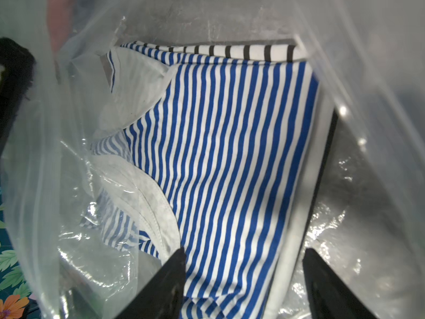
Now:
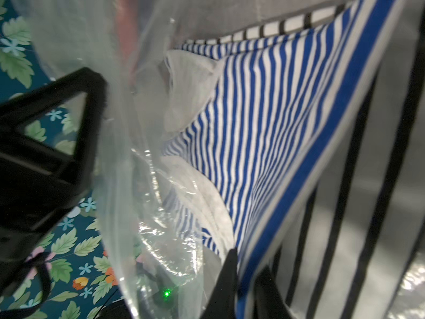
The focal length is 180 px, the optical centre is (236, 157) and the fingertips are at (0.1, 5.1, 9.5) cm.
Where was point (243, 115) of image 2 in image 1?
[192, 117]
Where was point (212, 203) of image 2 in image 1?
[154, 202]
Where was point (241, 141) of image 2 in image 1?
[189, 139]
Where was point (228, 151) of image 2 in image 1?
[175, 149]
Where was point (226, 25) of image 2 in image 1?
[178, 37]
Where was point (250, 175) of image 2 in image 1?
[197, 171]
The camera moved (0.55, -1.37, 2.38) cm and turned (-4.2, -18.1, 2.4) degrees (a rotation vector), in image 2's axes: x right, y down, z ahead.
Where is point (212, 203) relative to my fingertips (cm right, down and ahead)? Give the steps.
Same point in image 1: (154, 202)
Lens distortion: small
With the camera's turn undone = (154, 202) rotated by (4.2, 18.1, -2.4) degrees = (218, 187)
Disparity in y = 187 - 203 = -16 px
Pixels from centre = 187 - 157 = 30 px
Depth = (focal length × move down - pixels from centre × move ahead) / disparity = (180 × (-1.37) - 30 × 2.38) / (-16) = (-246.6 - 71.4) / (-16) = -318 / (-16) = 19.9 cm
Right of the camera ≈ -2.6 cm
Down from the camera ≈ 4.8 cm
Offset = (right, down, depth) - fingertips = (-2.6, 4.8, 19.9) - (0.1, 5.1, 9.5) = (-2.7, -0.3, 10.4) cm
Between the fingers? no
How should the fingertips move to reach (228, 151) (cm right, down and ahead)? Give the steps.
Same point in image 1: (175, 149)
Lens distortion: small, but non-square pixels can throw off triangulation
Depth by eye ≈ 16.9 cm
Right of the camera = (x - centre x) × depth / focal length = (228 - 236) × 16.9 / 180 = -0.8 cm
Down from the camera = (y - centre y) × depth / focal length = (151 - 157) × 16.9 / 180 = -0.6 cm
Offset = (right, down, depth) - fingertips = (-0.8, -0.6, 16.9) - (0.1, 5.1, 9.5) = (-0.9, -5.7, 7.4) cm
Between the fingers? no
